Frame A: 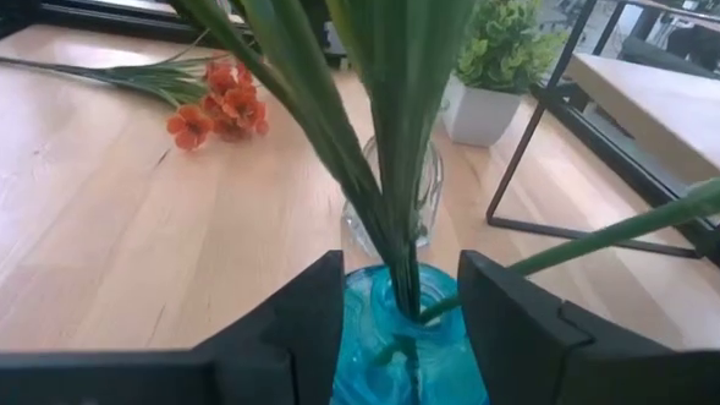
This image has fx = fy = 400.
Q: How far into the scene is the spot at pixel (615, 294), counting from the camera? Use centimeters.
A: Approximately 29.1 cm.
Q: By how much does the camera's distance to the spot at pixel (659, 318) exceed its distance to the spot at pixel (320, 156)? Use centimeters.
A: About 19.1 cm.
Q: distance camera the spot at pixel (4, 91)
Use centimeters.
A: Somewhere near 37.5 cm.
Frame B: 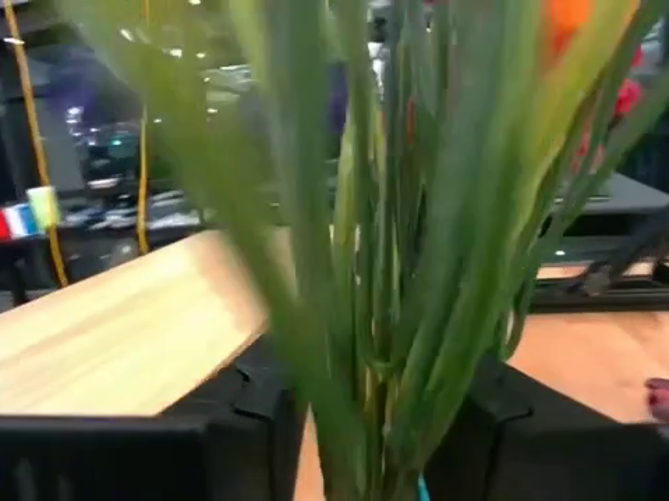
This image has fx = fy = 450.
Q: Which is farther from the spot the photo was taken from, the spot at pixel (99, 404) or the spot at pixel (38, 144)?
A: The spot at pixel (38, 144) is deeper.
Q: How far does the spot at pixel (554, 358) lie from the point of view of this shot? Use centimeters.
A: Close to 46.4 cm.
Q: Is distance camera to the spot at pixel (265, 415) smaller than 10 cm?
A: Yes.
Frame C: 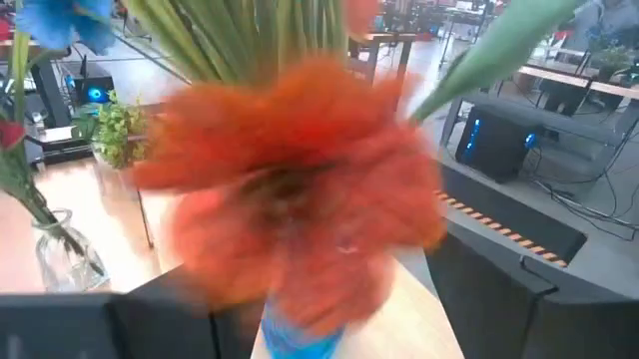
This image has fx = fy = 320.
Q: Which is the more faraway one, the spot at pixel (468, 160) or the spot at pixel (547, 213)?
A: Looks like the spot at pixel (468, 160).
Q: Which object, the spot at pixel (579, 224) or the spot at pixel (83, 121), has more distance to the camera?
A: It's the spot at pixel (579, 224).
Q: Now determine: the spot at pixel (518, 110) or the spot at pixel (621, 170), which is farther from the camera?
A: It would be the spot at pixel (621, 170).
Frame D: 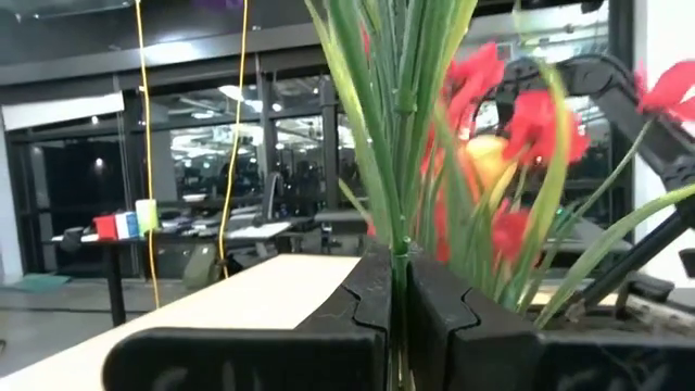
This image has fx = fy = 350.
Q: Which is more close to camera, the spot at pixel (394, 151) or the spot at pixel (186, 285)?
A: It looks like the spot at pixel (394, 151) is nearer.
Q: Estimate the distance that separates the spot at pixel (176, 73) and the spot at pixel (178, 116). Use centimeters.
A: 41.2 cm or so.
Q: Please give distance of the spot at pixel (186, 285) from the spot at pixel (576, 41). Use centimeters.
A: Somewhere around 398.3 cm.
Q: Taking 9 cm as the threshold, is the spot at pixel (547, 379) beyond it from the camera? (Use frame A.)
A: No.
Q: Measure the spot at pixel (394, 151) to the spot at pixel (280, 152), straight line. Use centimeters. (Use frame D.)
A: ~342.3 cm
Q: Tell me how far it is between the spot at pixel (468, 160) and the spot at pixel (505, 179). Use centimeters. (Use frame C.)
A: Roughly 34.0 cm in a straight line.
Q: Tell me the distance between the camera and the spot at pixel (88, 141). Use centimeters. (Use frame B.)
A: I'd estimate 316.6 cm.
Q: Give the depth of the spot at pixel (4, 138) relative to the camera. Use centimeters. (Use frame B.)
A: Roughly 316.3 cm from the viewpoint.
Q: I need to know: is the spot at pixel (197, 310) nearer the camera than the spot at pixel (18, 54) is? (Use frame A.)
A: Yes.
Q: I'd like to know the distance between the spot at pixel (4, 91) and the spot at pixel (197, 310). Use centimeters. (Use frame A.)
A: I get 32.5 cm.
